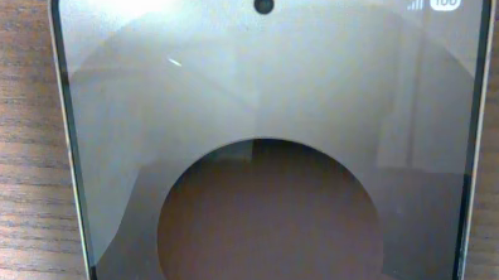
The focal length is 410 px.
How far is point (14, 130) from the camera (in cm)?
8.6
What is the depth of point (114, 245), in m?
0.088
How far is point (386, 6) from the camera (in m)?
0.073
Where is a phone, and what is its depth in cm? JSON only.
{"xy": [272, 90], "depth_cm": 7.8}
